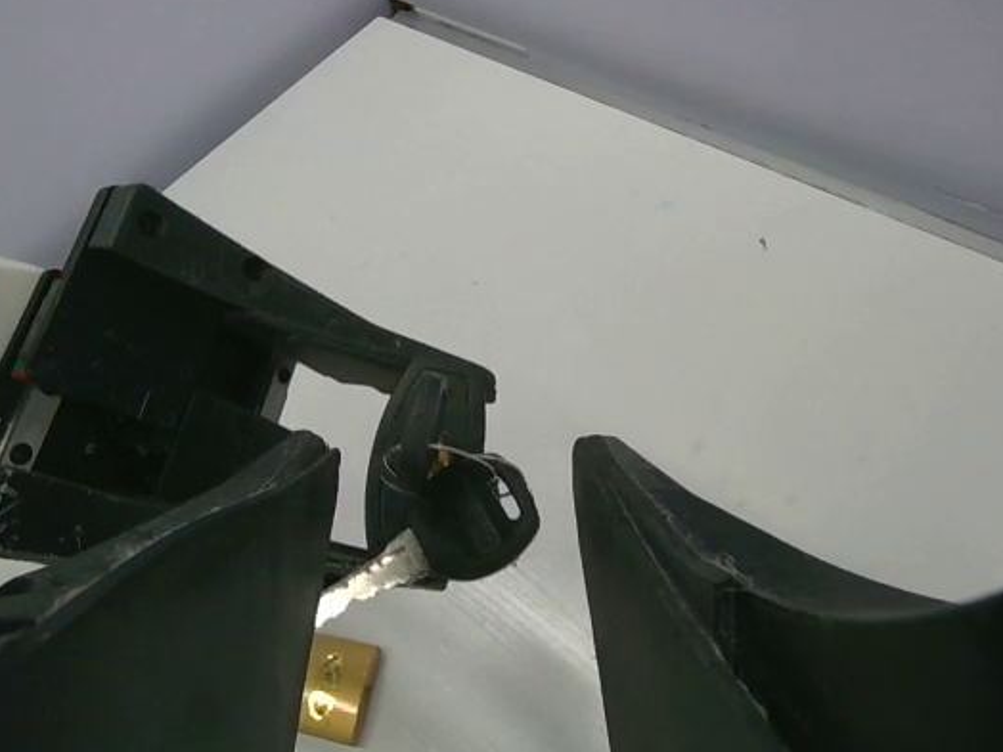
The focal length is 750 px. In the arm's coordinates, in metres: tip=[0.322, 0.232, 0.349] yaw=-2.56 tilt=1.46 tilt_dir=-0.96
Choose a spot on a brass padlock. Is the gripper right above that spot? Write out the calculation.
Brass padlock: at (341, 674)
Where the gripper would land: (501, 534)
Error right in the picture ≈ -0.146 m
Error up in the picture ≈ 0.020 m (as if seen from straight overhead; perspective puts the point's pixel below the landing spot)
Picture right, in the arm's axes = (cos(yaw), sin(yaw)) = (cos(-2.56), sin(-2.56)) = (-0.836, -0.549)
Picture up, in the arm's axes = (-sin(yaw), cos(yaw)) = (0.549, -0.836)
Move = error right × picture right + error up × picture up = -0.146 × (-0.836, -0.549) + 0.020 × (0.549, -0.836) = (0.133, 0.063) m
New position = tip + move = (0.322, 0.232) + (0.133, 0.063) = (0.455, 0.295) m
Length of the move = √(0.133² + 0.063²) = 0.147 m
Lined up (within 0.02 m)? 0.147 ≥ 0.02, so no
